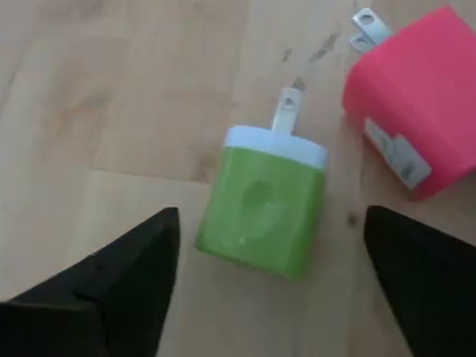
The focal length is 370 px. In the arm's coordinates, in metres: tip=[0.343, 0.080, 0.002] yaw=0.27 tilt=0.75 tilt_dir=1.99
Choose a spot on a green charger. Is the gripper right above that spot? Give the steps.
Green charger: at (260, 217)
Where the gripper would land: (271, 219)
Error right in the picture ≈ -0.001 m
Error up in the picture ≈ -0.004 m
Picture right, in the arm's axes = (cos(yaw), sin(yaw)) = (cos(0.27), sin(0.27)) = (0.964, 0.267)
Picture up, in the arm's axes = (-sin(yaw), cos(yaw)) = (-0.267, 0.964)
Move = error right × picture right + error up × picture up = -0.001 × (0.964, 0.267) + (-0.004) × (-0.267, 0.964) = (0.000, -0.004) m
Target = tip + move = (0.343, 0.080) + (0.000, -0.004) = (0.343, 0.076) m
Distance to move = √(0.000² + (-0.004)²) = 0.004 m
Lined up (within 0.02 m)? 0.004 < 0.02, so yes
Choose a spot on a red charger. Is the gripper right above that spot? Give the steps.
Red charger: at (442, 105)
Where the gripper would land: (271, 219)
Error right in the picture ≈ 0.043 m
Error up in the picture ≈ 0.019 m
Picture right, in the arm's axes = (cos(yaw), sin(yaw)) = (cos(0.27), sin(0.27)) = (0.964, 0.267)
Picture up, in the arm's axes = (-sin(yaw), cos(yaw)) = (-0.267, 0.964)
Move = error right × picture right + error up × picture up = 0.043 × (0.964, 0.267) + 0.019 × (-0.267, 0.964) = (0.036, 0.030) m
Target = tip + move = (0.343, 0.080) + (0.036, 0.030) = (0.379, 0.110) m
Distance to move = √(0.036² + 0.030²) = 0.047 m
Lined up (within 0.02 m)? 0.047 ≥ 0.02, so no
